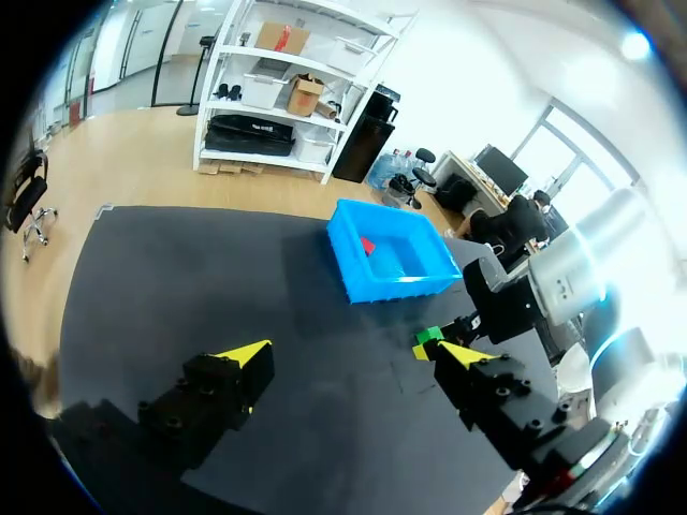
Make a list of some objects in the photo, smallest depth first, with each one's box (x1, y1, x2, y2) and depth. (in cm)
- blue plastic bin: [327, 200, 463, 304], 44.3 cm
- white plastic storage box: [242, 74, 288, 109], 102.6 cm
- cardboard box: [287, 73, 324, 116], 114.6 cm
- black bag: [205, 128, 293, 157], 123.4 cm
- black bag: [209, 115, 293, 142], 132.1 cm
- cardboard box: [198, 160, 219, 175], 133.0 cm
- white metal shelf: [205, 100, 347, 131], 133.3 cm
- cardboard box: [218, 161, 243, 174], 140.4 cm
- cardboard box: [242, 162, 265, 175], 154.2 cm
- white plastic storage box: [293, 123, 335, 164], 158.3 cm
- white metal shelf: [200, 144, 327, 174], 161.6 cm
- black computer monitor: [476, 146, 528, 196], 201.7 cm
- large water bottle: [367, 149, 399, 190], 209.8 cm

